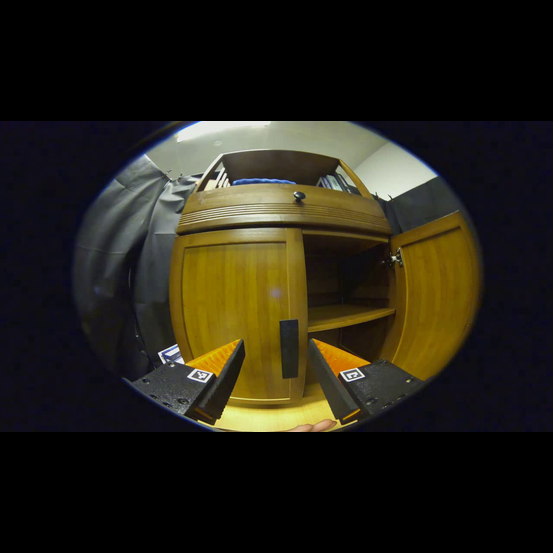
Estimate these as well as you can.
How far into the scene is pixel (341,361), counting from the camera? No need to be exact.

About 9 cm

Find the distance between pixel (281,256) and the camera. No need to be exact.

About 24 cm

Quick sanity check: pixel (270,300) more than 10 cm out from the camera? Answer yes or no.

Yes

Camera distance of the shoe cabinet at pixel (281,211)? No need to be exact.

About 24 cm

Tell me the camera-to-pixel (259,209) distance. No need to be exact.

About 24 cm

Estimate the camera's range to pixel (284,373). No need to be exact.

About 19 cm

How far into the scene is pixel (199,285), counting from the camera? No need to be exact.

About 22 cm

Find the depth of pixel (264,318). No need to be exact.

About 22 cm

